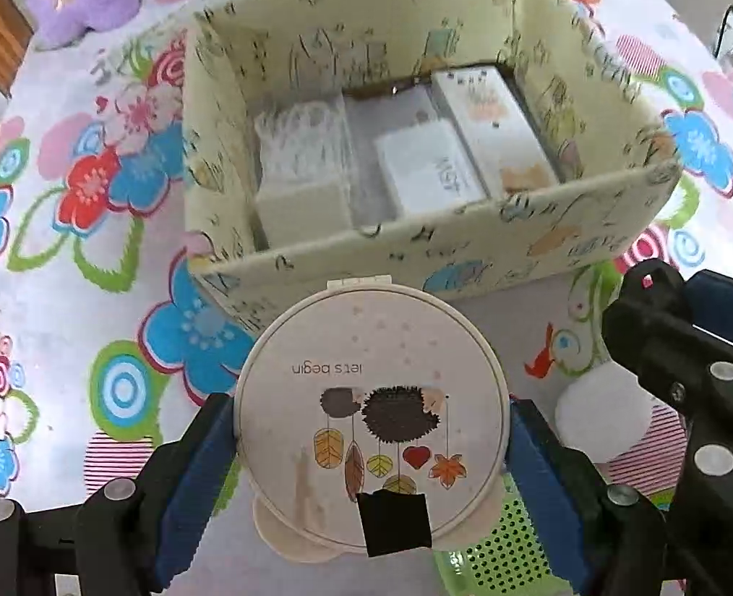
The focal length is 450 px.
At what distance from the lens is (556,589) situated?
0.18 m

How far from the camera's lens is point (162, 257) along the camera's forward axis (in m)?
0.25

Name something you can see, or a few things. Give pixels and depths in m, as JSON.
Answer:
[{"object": "yellow cartoon-print box", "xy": [436, 257], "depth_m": 0.159}]

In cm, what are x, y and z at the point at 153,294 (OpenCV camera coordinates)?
(-12.6, -0.1, 24.2)

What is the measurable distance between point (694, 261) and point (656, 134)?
133 mm

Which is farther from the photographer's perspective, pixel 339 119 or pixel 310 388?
pixel 339 119

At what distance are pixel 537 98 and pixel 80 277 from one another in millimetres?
311

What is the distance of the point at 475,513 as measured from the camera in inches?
4.24

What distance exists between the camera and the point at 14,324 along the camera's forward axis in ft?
0.79

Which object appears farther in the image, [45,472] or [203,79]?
[45,472]

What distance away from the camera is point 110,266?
250 millimetres

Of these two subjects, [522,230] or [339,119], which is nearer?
[522,230]

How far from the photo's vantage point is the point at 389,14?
209mm

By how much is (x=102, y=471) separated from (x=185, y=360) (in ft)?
0.28

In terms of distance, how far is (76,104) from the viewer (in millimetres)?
301

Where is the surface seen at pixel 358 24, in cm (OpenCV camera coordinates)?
(-0.4, -15.0, 21.1)

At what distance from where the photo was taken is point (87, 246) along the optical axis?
25.6 cm

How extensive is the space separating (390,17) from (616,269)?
19.7 centimetres
